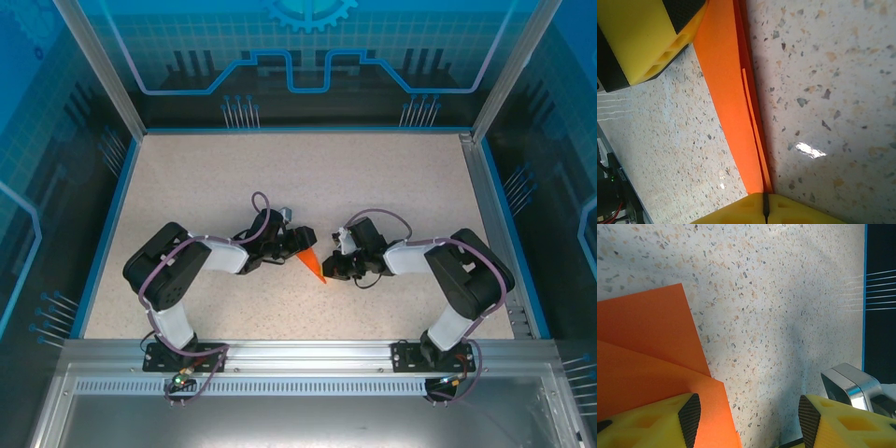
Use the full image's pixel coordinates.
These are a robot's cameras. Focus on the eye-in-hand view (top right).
Input: gripper-frame offset to the paper near 729,90 (centimetres)?
Output: About 1.8 cm left, 4.5 cm up and 2.7 cm forward.
